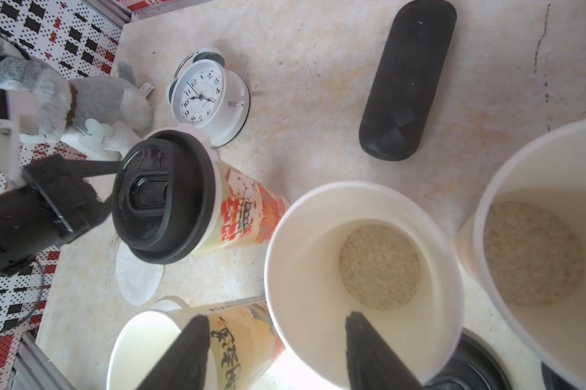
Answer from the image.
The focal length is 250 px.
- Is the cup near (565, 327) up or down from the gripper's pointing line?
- down
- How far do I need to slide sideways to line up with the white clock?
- 10cm to the left
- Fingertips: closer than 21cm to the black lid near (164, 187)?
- yep
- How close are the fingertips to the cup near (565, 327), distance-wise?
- 17cm
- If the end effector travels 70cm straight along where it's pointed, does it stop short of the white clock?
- nope
